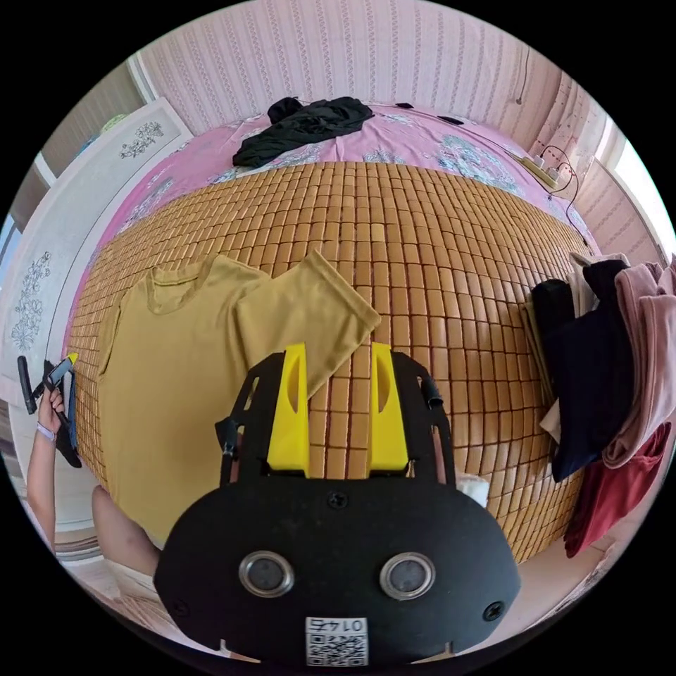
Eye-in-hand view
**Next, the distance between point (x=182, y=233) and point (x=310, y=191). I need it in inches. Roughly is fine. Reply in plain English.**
In the real scene, point (x=182, y=233) and point (x=310, y=191) are separated by 12 in, point to point.

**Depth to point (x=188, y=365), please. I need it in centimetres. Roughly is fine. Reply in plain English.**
The depth of point (x=188, y=365) is 25 cm.

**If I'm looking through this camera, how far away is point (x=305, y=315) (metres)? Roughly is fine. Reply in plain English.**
The camera sees point (x=305, y=315) at a depth of 0.26 m.

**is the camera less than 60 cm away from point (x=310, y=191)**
yes

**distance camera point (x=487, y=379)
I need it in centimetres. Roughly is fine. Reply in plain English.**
The estimated depth of point (x=487, y=379) from the camera is 21 cm.

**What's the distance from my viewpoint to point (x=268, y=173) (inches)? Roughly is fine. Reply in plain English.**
Seen from the camera, point (x=268, y=173) lies at a depth of 15 in.

